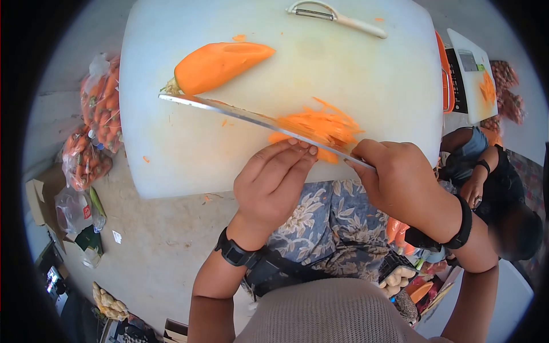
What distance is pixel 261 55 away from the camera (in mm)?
152

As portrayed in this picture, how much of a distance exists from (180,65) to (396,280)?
1.137m

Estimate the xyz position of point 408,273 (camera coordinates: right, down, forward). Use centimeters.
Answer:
(71.5, 55.5, 77.8)

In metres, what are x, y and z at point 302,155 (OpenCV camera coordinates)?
(0.013, -0.029, 0.191)

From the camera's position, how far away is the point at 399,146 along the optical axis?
0.139 metres

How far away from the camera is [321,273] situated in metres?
0.306

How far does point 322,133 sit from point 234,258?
8.15 inches

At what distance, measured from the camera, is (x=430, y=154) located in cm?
25.7

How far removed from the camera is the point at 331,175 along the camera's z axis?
0.880 feet

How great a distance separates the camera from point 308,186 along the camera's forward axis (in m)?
0.258

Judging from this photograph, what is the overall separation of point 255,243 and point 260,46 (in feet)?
0.820

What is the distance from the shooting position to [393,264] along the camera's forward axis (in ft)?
2.443

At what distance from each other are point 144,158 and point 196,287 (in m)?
0.232

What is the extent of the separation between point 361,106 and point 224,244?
27.1cm

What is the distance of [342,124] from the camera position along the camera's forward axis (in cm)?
21.2

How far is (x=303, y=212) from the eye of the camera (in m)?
0.273

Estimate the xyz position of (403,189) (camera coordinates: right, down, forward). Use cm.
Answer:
(10.1, 0.7, 13.2)
